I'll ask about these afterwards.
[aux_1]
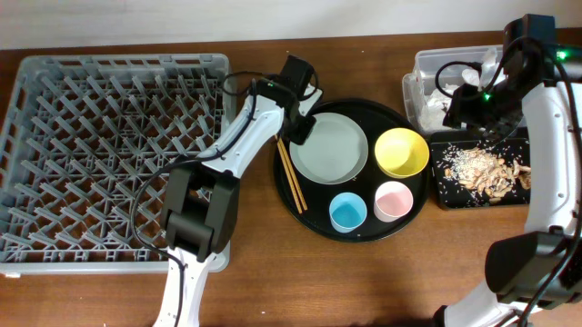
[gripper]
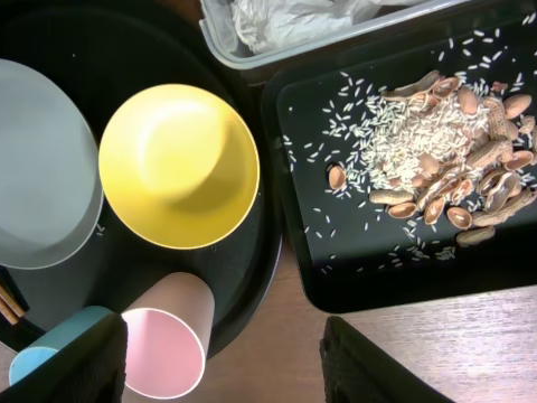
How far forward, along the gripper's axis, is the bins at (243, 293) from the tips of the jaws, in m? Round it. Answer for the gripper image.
0.19 m

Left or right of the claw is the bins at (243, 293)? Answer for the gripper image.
right

